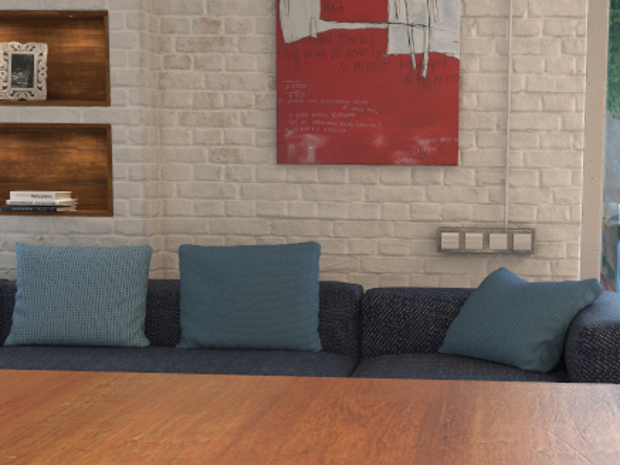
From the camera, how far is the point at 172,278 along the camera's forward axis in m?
5.29

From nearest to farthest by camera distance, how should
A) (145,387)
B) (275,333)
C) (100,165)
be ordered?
(145,387) < (275,333) < (100,165)

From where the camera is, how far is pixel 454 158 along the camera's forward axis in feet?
16.5

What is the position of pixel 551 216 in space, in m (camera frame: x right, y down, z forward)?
(0.99, -0.07, 5.02)

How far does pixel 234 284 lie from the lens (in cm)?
463

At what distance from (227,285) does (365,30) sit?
4.00ft

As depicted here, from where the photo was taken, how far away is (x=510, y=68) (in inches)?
197

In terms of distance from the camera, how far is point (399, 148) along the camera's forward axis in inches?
200

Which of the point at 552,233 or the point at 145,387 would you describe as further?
the point at 552,233

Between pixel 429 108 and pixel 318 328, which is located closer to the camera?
pixel 318 328

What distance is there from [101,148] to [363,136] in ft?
3.63

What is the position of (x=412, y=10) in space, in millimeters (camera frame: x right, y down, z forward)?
(414, -882, 5036)

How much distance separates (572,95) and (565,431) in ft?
13.7

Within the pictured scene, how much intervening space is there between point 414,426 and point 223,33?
4336mm

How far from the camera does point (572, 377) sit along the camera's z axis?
12.8ft

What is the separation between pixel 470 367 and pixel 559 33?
154cm

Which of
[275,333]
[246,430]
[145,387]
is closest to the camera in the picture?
[246,430]

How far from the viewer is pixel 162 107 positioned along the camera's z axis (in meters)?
5.26

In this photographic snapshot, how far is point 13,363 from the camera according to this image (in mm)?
4333

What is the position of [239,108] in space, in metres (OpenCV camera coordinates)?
(-0.29, -0.50, 5.21)

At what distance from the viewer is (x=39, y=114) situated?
203 inches

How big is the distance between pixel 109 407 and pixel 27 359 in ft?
11.3

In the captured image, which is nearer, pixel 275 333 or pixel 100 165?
pixel 275 333
